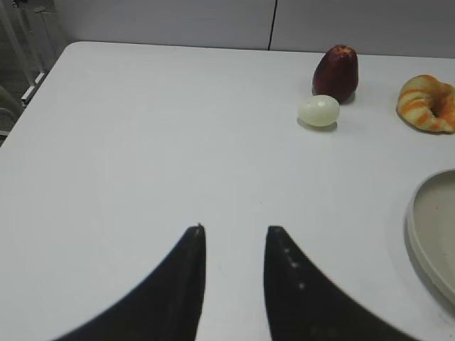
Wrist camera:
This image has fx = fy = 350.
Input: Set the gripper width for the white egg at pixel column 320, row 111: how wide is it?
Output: 0.054 meters
